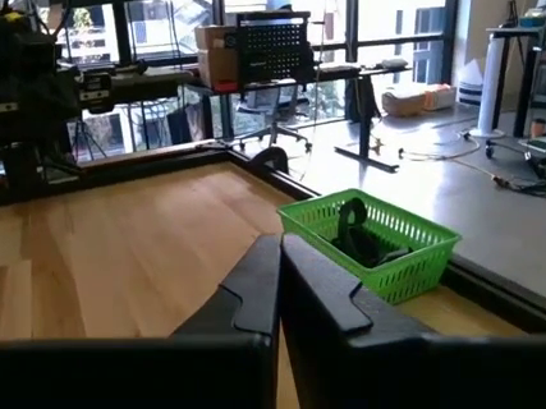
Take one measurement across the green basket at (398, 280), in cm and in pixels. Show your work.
True size ≈ 16.2 cm
Opposite edges: (292, 204), (440, 276)
Size in pixels = √((440 − 292)² + (276 − 204)²) = 165 px
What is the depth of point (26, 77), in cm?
53.5
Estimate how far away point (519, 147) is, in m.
3.190
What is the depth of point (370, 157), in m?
3.492
